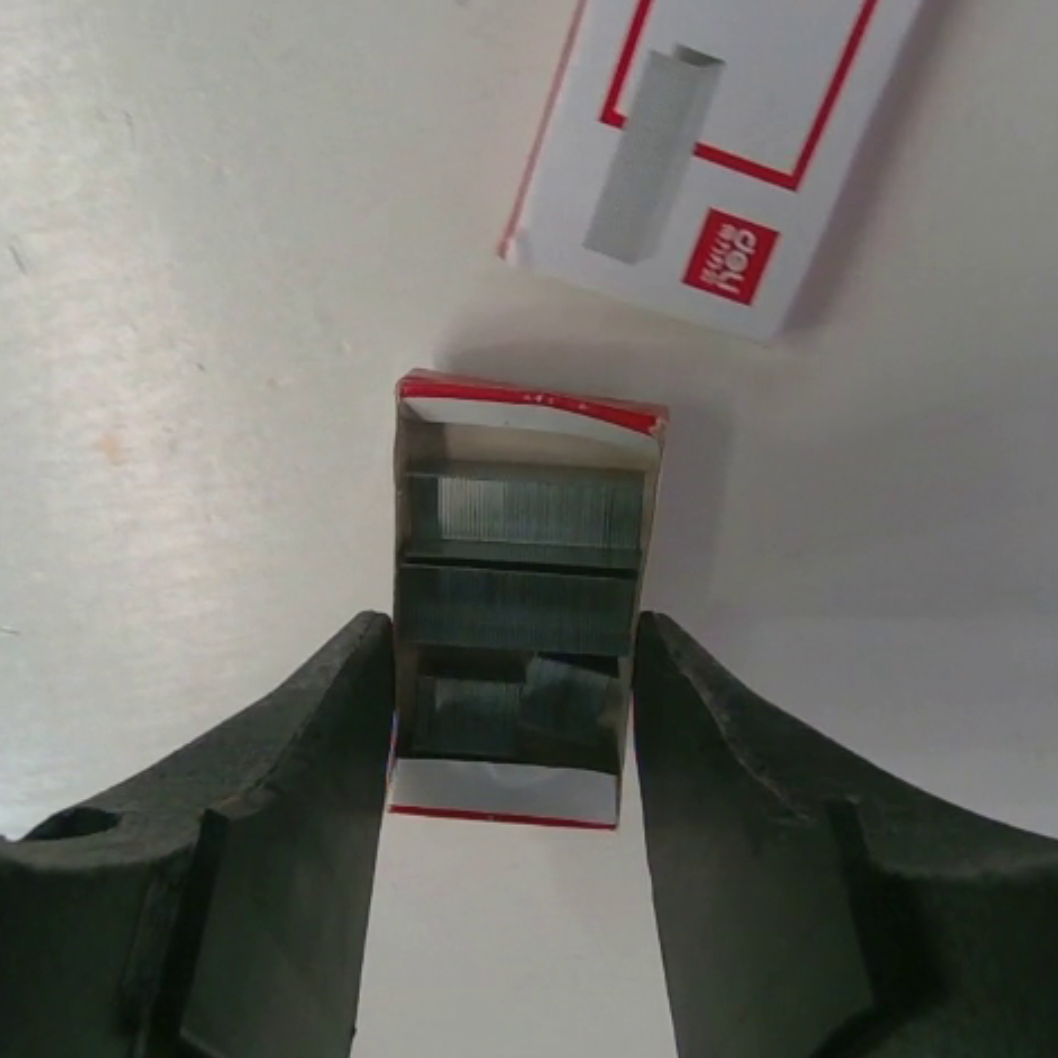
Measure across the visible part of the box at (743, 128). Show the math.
Physical span ≈ 3.8 cm
Endpoints: (560, 70), (851, 163)
Span in pixels = √((851 − 560)² + (163 − 70)²) = 305 px
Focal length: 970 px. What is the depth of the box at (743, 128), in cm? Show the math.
Depth = focal length × physical span ÷ span in pixels = 970 × 3.8 ÷ 305 = 12.1 cm
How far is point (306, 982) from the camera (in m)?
0.083
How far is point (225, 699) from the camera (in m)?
0.170
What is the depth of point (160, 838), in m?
0.068
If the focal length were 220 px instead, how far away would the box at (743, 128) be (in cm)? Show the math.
Depth = focal length × physical span ÷ span in pixels = 220 × 3.8 ÷ 305 = 2.7 cm
